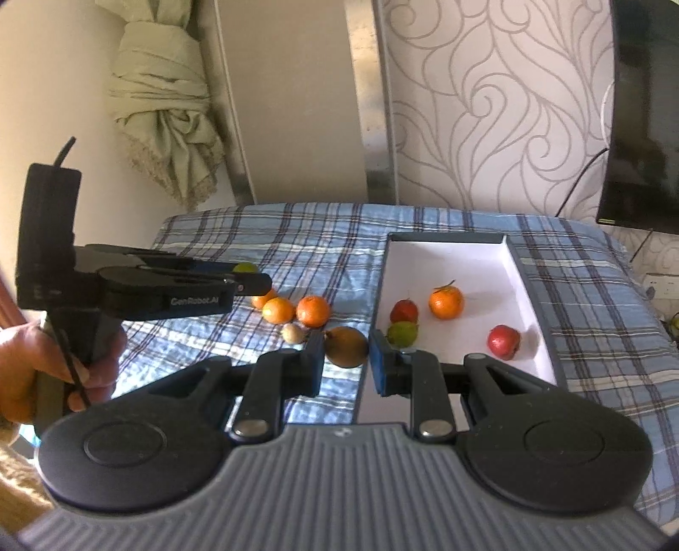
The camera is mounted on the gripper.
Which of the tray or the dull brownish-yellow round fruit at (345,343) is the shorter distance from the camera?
Between the tray and the dull brownish-yellow round fruit at (345,343), the one that comes first in depth is the dull brownish-yellow round fruit.
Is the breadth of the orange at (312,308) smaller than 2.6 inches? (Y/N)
Y
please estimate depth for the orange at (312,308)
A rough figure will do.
From the viewpoint of this photo, the orange at (312,308) is 14 inches away.
